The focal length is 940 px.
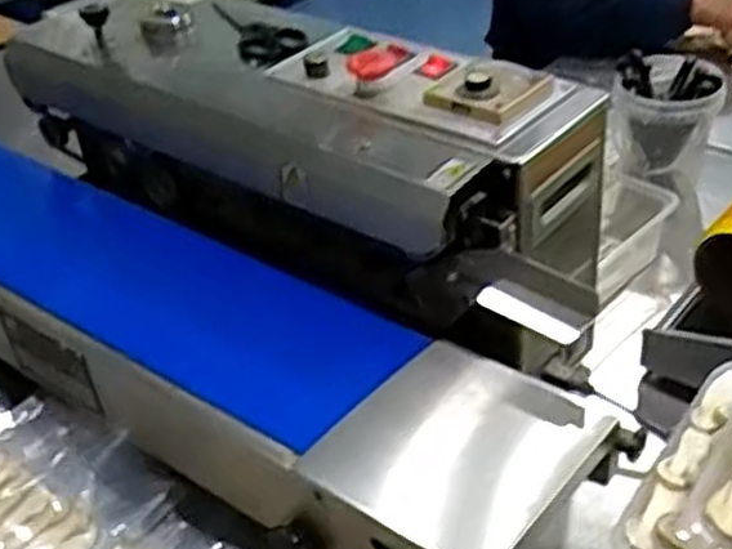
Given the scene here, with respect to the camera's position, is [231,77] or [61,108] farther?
[61,108]

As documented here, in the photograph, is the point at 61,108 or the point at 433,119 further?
the point at 61,108

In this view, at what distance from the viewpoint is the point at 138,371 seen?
0.697 m

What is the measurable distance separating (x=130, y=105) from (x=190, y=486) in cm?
32.5

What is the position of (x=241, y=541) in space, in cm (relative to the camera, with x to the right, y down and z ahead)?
(-8.3, 18.0, 63.3)

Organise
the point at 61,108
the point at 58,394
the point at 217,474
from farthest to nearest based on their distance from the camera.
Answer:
the point at 61,108, the point at 58,394, the point at 217,474

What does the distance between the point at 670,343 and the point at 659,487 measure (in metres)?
0.316

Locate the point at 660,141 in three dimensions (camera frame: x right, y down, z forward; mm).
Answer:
(327, -148, 1029)

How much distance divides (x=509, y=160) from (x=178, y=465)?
0.320m

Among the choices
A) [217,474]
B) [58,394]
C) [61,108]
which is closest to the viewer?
[217,474]

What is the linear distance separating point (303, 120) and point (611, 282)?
1.263 ft

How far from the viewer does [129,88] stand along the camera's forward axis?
2.622 feet

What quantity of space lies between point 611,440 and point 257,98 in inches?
15.61

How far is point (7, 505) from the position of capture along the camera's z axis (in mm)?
671

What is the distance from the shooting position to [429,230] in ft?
2.118

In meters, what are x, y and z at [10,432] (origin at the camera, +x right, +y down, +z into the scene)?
(-0.271, 0.122, 0.745)

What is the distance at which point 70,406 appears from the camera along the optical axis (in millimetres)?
746

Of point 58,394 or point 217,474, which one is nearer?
point 217,474

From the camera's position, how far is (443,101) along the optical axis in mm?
707

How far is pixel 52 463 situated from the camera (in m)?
0.698

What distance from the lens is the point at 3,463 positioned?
70.7 centimetres

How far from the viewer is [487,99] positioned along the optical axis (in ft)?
2.286

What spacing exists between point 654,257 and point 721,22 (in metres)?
0.544
